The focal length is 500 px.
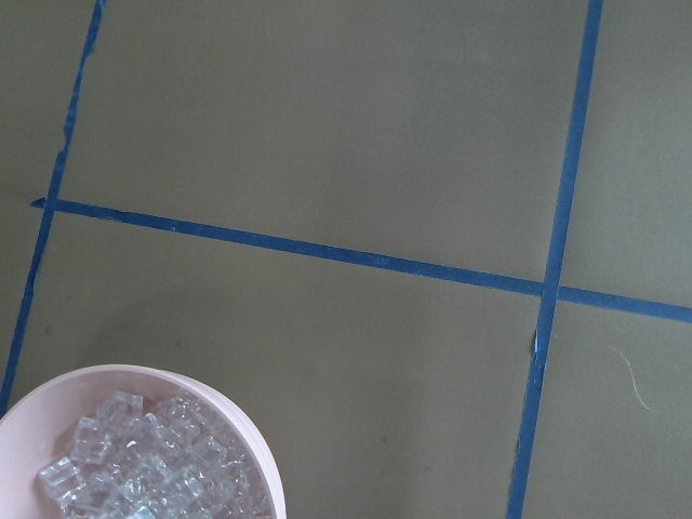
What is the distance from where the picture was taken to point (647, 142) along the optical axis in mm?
356

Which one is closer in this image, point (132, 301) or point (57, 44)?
point (132, 301)

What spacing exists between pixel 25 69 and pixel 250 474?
0.39 metres

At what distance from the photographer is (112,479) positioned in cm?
34.1

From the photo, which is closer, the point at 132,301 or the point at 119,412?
the point at 119,412

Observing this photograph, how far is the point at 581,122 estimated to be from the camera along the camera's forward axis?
1.193 ft

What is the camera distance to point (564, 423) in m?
0.34

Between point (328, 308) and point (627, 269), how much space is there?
214 millimetres

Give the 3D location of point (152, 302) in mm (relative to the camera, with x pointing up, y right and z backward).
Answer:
(-35, -154, -397)

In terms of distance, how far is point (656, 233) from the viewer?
349 millimetres

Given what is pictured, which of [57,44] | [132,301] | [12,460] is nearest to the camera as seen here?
[12,460]

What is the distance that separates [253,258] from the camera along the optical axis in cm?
38.9

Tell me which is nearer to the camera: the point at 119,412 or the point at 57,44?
the point at 119,412

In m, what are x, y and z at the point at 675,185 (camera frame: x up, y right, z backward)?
(0.051, 0.230, -0.350)

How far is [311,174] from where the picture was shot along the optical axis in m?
0.39

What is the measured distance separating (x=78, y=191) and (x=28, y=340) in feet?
0.42

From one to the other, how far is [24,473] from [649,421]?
1.384 feet

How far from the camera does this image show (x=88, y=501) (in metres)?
0.34

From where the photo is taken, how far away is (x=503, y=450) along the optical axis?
1.144ft

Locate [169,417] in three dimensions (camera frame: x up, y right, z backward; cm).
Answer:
(-11.1, -12.3, -34.6)

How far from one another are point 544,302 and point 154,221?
30.6cm

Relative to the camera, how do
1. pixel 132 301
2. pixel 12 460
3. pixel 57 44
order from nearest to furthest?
1. pixel 12 460
2. pixel 132 301
3. pixel 57 44

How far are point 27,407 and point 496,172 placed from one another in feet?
1.14
